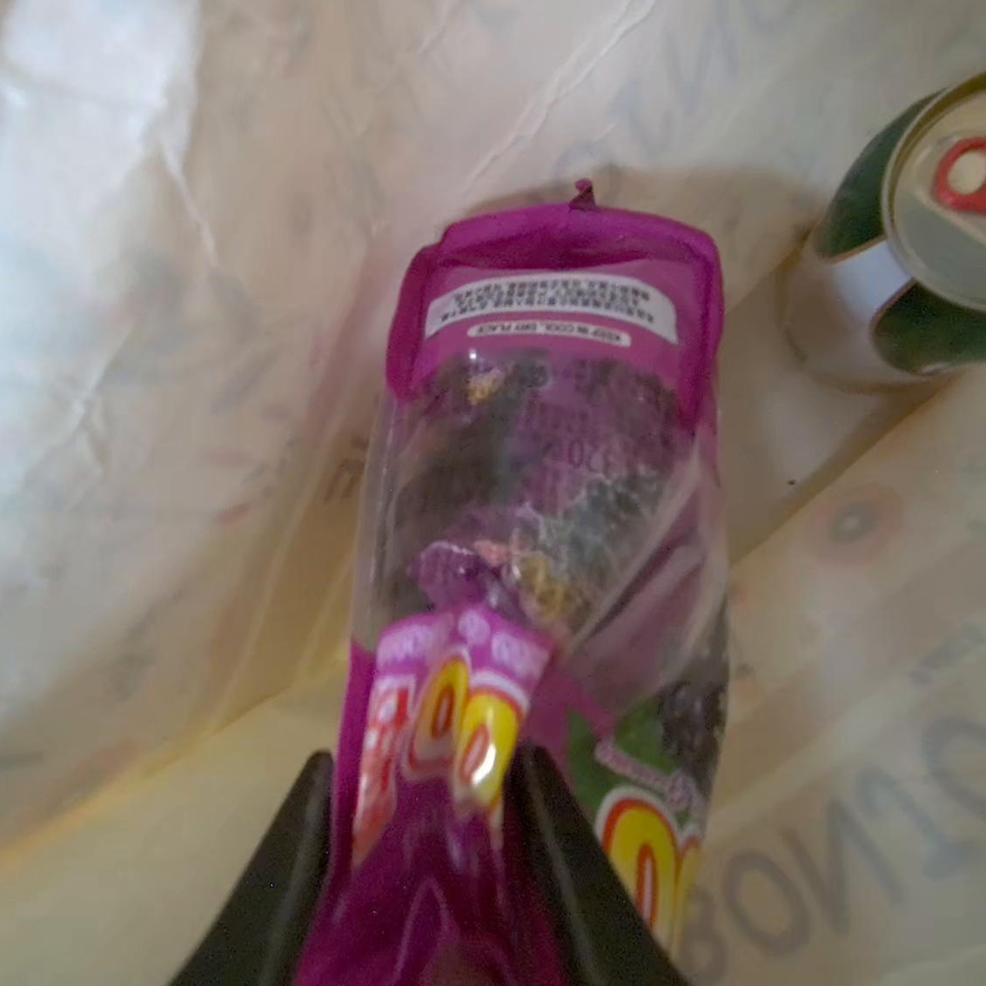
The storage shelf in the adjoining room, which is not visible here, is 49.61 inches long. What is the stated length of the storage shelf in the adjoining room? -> 49.61 inches
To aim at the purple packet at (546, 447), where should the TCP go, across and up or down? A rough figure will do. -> Shift 2 cm right and 4 cm up.
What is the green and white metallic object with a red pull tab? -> A drink can
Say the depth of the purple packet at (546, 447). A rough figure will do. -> Estimated at 10 cm.
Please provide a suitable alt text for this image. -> A dark two-fingered gripper grasps a purple snack-style packet near a drink can on a wrinkled, pale sheet.
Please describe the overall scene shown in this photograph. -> A gripper with two dark fingers holds a shiny, partly transparent purple packet with yellow lettering. Beneath it is a pale, wrinkled, translucent sheet with faint printed markings. A green and white can with a red pull tab stands at the right edge of the view.
